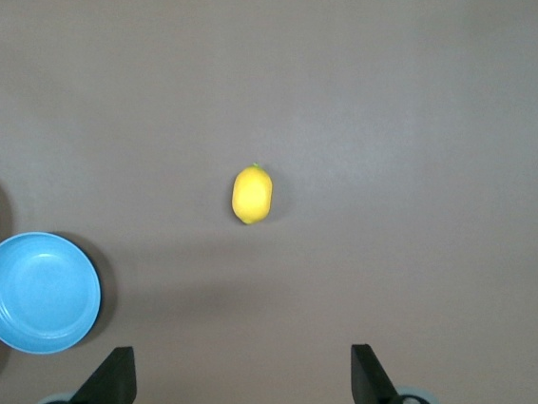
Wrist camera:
> Are you pointing at the lemon closely enough that the miss is under 0.02 meters?
No.
